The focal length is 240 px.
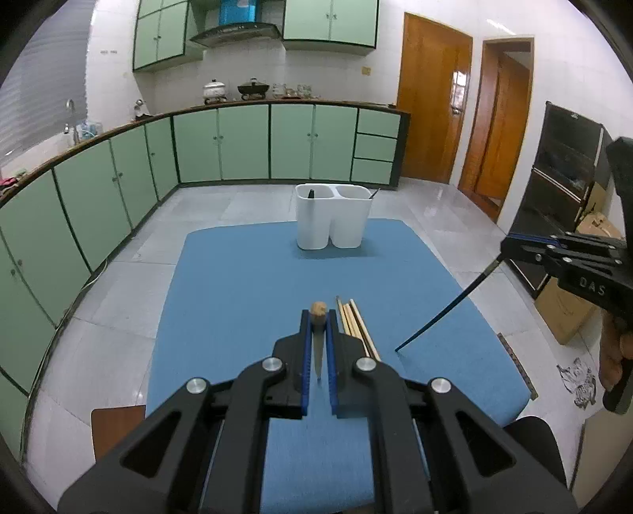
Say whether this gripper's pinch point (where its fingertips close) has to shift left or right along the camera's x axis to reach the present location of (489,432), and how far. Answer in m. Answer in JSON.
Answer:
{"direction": "right", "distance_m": 0.048}

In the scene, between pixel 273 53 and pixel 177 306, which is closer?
pixel 177 306

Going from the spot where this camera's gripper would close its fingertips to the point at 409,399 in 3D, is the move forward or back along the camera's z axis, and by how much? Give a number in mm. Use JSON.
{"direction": "back", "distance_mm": 65}

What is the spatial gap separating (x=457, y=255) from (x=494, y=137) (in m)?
1.98

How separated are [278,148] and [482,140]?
2366 millimetres

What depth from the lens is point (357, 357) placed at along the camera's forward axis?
0.09 m

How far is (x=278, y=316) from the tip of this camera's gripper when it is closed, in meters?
0.25

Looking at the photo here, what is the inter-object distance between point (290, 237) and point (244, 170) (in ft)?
5.86

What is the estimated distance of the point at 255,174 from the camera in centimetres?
207.5

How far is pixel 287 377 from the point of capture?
2.96 inches

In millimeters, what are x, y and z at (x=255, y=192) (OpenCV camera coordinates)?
(-535, -573, 1982)

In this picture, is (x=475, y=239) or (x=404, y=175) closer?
(x=475, y=239)

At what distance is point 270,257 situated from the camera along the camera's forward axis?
0.48m

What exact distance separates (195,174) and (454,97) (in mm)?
2925

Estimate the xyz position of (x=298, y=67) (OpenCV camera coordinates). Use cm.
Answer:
(-19.4, -191.7, 186.0)

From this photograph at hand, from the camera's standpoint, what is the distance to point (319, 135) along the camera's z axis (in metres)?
1.87

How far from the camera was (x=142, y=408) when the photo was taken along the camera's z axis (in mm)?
404

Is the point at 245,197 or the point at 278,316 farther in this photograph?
the point at 245,197

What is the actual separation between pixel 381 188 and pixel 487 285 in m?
1.35

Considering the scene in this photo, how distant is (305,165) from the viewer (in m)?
2.04

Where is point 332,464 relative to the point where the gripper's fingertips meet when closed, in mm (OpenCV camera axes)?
(17, 196, 70)

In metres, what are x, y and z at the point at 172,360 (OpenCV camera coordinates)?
(-0.210, 0.147, 0.284)

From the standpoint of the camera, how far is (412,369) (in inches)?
12.02

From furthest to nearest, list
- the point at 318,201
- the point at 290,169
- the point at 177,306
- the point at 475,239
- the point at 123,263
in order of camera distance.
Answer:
the point at 290,169, the point at 475,239, the point at 123,263, the point at 318,201, the point at 177,306

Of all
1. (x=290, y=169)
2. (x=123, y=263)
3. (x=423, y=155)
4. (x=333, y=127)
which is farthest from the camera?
(x=423, y=155)

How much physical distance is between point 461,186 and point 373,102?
59.10 inches

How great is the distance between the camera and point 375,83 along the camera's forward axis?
197.5 centimetres
